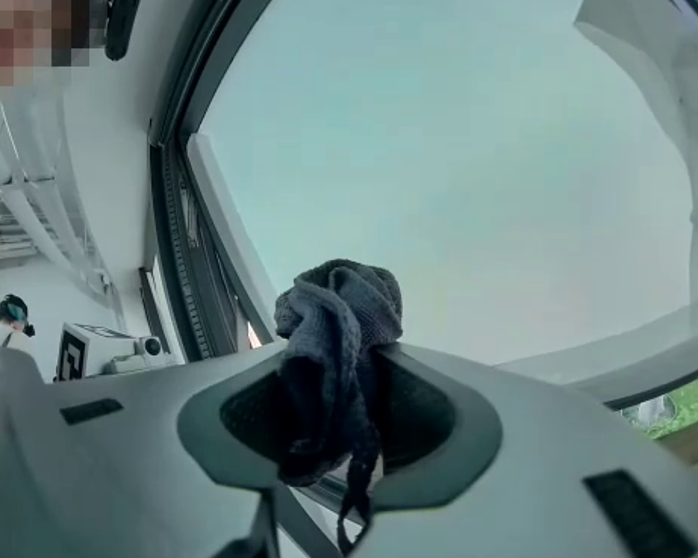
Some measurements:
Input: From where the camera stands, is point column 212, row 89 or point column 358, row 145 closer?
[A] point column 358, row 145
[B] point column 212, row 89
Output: A
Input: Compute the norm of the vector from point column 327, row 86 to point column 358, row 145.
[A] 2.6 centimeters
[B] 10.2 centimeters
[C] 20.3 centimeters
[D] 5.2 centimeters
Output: B
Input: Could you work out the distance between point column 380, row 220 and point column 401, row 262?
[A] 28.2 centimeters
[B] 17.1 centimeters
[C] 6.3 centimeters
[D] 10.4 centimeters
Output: C
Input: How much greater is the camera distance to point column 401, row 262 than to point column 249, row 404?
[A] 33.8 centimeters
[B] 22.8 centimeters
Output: B
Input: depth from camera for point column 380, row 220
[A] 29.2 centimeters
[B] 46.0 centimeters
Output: A
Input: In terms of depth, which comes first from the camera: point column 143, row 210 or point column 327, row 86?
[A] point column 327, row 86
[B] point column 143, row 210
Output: A
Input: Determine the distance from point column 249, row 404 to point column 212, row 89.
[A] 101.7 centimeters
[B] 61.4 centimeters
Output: B
